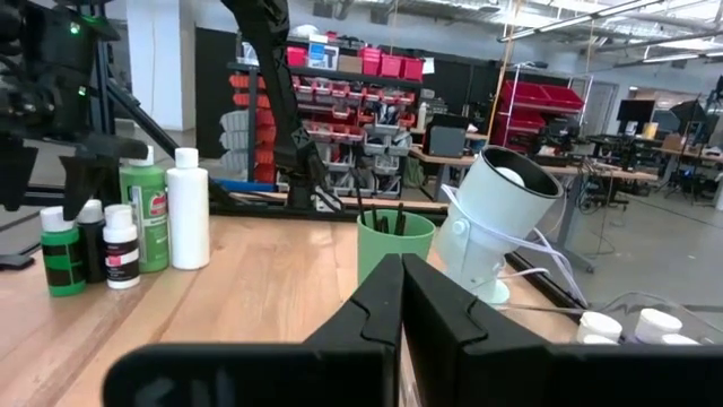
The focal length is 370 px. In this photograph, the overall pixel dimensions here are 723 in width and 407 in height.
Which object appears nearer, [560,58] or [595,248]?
[595,248]

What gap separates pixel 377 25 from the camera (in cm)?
461.5

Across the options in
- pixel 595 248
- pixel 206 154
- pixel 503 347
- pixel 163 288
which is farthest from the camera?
pixel 206 154

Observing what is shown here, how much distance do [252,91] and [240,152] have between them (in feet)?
1.453

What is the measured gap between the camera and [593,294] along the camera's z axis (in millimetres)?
2350

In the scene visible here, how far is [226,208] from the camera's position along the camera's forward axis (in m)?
0.717

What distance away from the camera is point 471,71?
4539mm

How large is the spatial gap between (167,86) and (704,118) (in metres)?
6.526

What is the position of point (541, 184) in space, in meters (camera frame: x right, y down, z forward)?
(0.221, -0.026, 0.454)

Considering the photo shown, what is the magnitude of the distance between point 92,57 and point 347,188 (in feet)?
6.329

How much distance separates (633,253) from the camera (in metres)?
3.123

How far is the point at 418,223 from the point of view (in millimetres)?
427

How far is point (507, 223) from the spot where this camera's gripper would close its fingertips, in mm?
362

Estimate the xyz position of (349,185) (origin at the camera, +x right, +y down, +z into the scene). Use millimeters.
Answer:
(-85, -125, 2338)

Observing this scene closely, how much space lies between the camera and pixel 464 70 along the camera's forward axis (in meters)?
4.533

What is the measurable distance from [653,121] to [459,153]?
144.72 inches

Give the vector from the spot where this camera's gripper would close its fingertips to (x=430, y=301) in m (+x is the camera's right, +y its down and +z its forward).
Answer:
(0.003, 0.001, -0.035)

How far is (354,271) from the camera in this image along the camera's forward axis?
550mm

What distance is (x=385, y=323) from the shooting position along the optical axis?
6.4cm

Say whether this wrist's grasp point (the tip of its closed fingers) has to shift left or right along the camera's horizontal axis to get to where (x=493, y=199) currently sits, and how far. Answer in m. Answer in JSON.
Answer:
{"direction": "right", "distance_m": 0.141}

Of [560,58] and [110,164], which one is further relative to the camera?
[560,58]

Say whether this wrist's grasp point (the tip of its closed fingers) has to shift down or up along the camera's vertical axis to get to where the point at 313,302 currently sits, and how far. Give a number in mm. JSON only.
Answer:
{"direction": "down", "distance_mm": 103}

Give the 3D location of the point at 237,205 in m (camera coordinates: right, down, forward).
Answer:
(-0.245, -0.001, 0.718)

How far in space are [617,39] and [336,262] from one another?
5.662 m

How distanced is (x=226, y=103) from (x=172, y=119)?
3.449ft

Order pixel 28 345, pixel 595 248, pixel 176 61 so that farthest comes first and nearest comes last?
pixel 176 61 > pixel 595 248 > pixel 28 345
